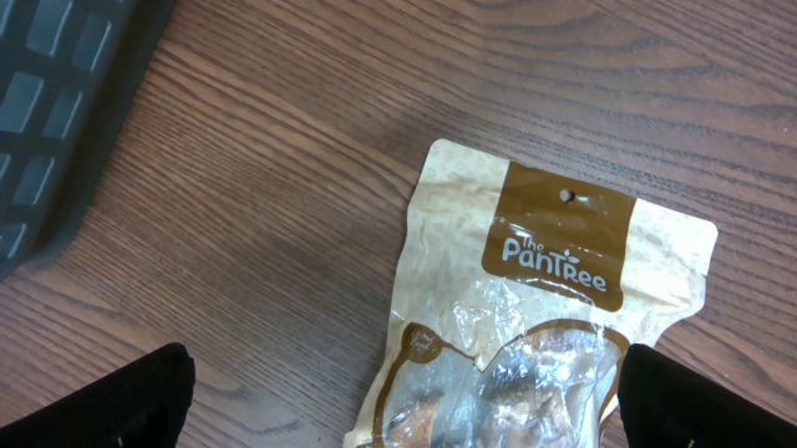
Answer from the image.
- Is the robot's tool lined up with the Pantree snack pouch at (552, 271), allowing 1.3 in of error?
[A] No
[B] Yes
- A
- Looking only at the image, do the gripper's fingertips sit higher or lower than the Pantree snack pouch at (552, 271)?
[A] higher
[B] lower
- B
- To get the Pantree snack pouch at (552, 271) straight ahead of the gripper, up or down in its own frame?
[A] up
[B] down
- B
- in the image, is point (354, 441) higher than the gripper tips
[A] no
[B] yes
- A
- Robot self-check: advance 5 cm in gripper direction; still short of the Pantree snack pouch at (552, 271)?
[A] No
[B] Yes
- B
